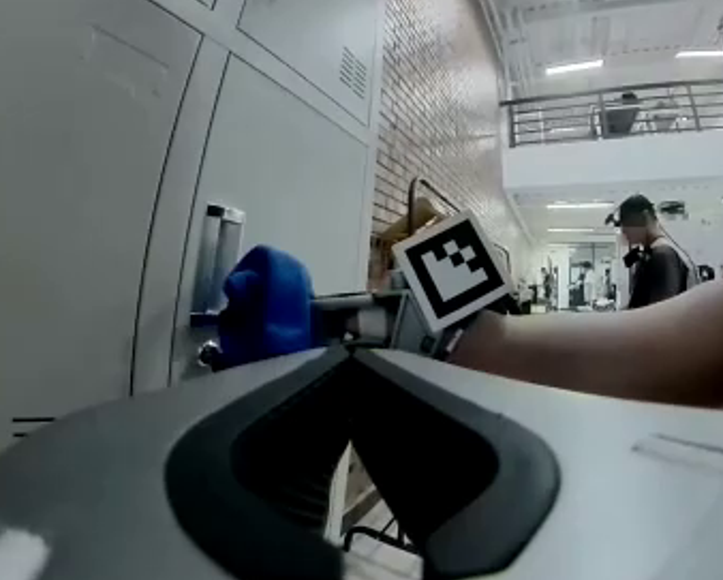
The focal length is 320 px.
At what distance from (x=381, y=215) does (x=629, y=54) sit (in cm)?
587.1

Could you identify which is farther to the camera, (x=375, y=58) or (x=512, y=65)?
(x=512, y=65)

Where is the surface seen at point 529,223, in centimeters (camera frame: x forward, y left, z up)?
(439.8, -247.8, 87.2)

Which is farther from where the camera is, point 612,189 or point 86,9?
point 612,189

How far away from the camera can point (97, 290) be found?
0.614 ft

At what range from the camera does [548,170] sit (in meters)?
3.96

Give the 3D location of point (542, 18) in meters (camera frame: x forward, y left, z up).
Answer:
(3.326, -2.836, 3.847)

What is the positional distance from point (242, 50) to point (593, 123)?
18.188ft

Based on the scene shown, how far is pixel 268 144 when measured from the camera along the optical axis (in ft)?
0.96

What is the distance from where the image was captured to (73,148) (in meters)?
0.15

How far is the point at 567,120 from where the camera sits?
159.98 inches

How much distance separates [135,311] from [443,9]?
3.07 metres

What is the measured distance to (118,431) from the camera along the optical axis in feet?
0.20

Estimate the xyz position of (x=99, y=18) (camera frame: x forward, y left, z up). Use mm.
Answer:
(132, 189, 177)

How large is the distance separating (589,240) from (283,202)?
5047mm

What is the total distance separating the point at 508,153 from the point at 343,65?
473.5 cm

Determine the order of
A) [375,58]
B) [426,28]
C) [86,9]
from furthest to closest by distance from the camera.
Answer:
[426,28], [375,58], [86,9]

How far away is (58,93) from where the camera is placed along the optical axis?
0.13 metres

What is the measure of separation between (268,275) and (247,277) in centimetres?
1.7

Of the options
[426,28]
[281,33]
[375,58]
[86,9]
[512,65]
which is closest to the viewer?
[86,9]

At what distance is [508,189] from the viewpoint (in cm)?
422.3

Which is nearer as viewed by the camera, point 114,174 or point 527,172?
point 114,174

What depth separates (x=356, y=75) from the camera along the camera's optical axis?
0.41 m
